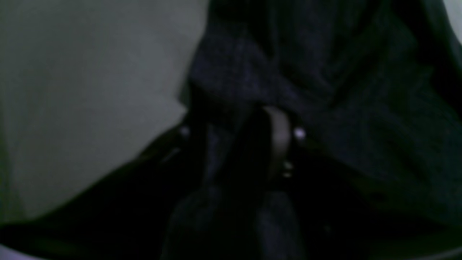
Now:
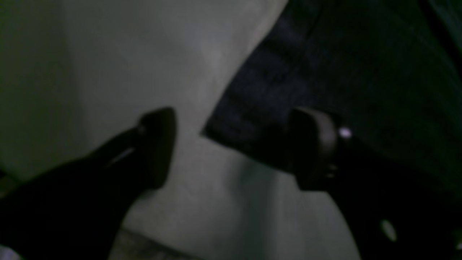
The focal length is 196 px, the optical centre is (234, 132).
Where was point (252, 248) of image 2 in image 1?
out of view
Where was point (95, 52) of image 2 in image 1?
[44, 203]
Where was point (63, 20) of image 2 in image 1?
[9, 174]
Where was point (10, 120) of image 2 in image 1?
out of view
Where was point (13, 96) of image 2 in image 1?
out of view
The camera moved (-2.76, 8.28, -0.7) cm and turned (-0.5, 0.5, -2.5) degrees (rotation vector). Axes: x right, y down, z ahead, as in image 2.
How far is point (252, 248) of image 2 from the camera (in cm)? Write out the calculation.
In image 1: out of view, so can't triangulate
Depth by eye ≈ 13.1 cm
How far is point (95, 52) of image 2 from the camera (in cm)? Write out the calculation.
In image 1: (44, 203)
Lens distortion: small
With the camera's turn undone = (44, 203) rotated by (0.5, -0.5, 2.5) degrees = (38, 193)
Parallax in y = 193 - 52 = 141 px
Pixels from centre = 193 - 132 = 61 px
Depth = (focal length × move down - pixels from centre × move ahead) / parallax = (196 × 8.28 - 61 × (-0.7)) / 141 = (1622.88 - (-42.7)) / 141 = 1665.58 / 141 = 11.8 cm
